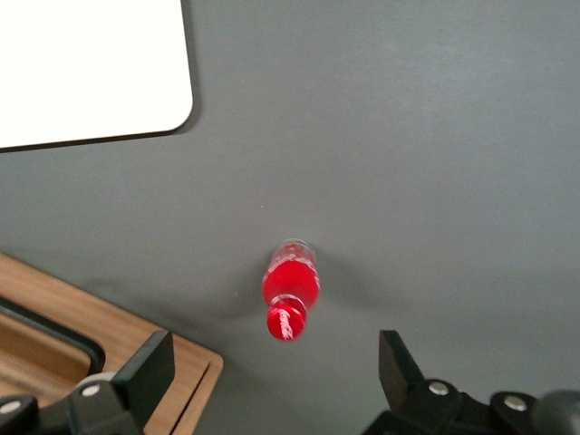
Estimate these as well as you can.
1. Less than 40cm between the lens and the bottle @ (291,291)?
yes
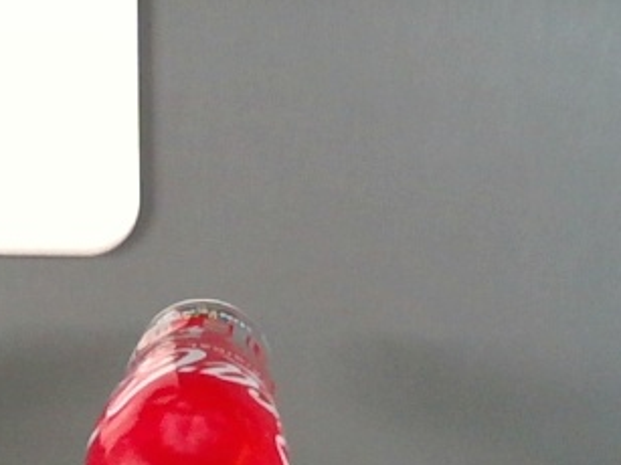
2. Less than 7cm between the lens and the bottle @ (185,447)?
no
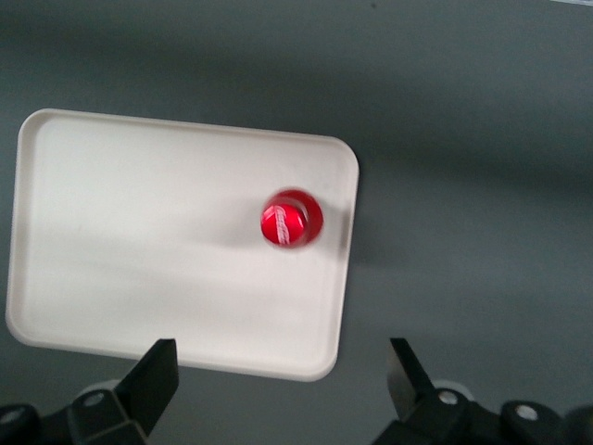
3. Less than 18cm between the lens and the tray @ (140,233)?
no
